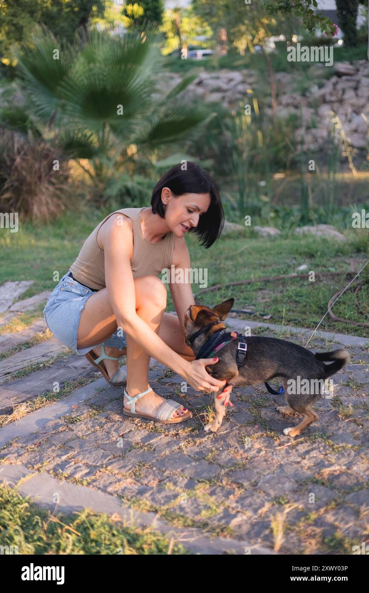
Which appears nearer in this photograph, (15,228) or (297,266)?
(297,266)

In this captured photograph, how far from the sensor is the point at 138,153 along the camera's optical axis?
11211mm

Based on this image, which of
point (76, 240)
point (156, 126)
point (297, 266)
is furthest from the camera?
point (156, 126)

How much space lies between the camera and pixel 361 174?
536 inches

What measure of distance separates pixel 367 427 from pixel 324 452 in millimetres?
360

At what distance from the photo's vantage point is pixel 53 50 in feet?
30.6

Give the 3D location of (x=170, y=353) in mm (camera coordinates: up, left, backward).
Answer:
(-312, 75, -2891)

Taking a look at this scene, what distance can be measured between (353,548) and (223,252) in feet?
17.9

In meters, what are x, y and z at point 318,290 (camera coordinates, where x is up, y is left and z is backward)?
(0.06, -1.32, -5.25)

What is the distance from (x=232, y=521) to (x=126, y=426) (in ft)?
3.44

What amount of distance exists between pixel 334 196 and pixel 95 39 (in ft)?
17.0

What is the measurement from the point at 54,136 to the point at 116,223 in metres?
7.28

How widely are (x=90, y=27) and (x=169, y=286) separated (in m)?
11.2

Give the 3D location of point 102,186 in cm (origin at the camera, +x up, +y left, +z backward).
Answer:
(218, 163, -1052)

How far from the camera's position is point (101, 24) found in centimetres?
1692

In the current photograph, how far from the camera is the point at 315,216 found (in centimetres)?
896

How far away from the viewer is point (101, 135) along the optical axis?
391 inches

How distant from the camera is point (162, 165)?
1060 centimetres

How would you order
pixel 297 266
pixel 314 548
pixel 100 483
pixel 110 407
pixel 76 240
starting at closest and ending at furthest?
pixel 314 548 < pixel 100 483 < pixel 110 407 < pixel 297 266 < pixel 76 240

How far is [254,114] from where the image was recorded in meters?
14.8

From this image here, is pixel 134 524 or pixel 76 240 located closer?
pixel 134 524

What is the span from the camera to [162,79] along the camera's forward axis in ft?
38.3

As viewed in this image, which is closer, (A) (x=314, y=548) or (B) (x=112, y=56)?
(A) (x=314, y=548)
